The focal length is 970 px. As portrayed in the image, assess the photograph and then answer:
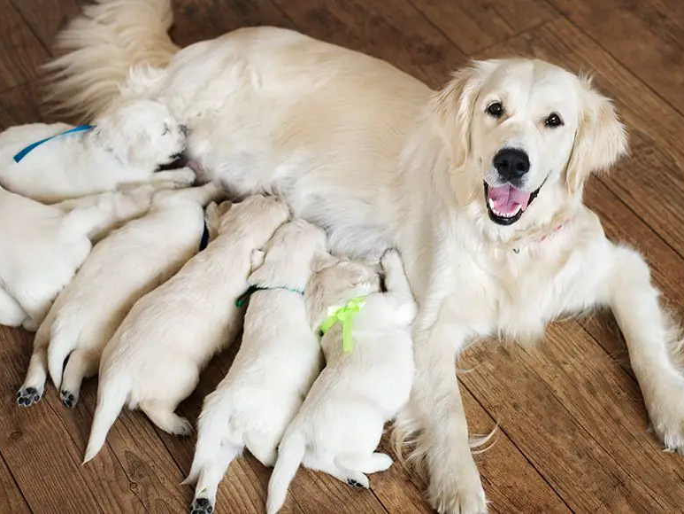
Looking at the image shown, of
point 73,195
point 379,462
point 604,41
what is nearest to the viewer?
point 379,462

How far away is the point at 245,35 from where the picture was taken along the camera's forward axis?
109 inches

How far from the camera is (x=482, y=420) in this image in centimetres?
227

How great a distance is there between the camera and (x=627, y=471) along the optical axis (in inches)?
84.7

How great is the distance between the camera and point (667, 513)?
208 cm

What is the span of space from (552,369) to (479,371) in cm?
18

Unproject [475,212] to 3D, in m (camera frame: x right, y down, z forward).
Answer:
(0.31, -0.10, 2.25)

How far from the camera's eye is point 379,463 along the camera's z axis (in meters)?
2.09

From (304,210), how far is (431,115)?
0.51 metres

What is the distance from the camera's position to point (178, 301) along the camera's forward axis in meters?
2.19

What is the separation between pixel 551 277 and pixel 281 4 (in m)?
1.59

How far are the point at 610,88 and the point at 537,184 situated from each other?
1108 mm

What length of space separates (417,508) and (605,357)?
62 centimetres

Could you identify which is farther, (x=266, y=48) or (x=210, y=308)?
(x=266, y=48)

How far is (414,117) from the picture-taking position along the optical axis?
2.50m

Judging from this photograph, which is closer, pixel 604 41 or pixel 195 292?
pixel 195 292

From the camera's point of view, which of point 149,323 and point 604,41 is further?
point 604,41

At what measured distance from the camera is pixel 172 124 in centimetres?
265

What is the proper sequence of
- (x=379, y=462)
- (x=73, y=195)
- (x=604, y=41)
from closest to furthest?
(x=379, y=462), (x=73, y=195), (x=604, y=41)

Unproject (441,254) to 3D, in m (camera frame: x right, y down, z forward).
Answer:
(0.24, -0.01, 2.32)

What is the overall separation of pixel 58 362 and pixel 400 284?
82 centimetres

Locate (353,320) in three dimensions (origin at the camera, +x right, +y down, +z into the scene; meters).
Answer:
(0.03, 0.14, 2.15)

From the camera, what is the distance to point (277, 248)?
229 cm
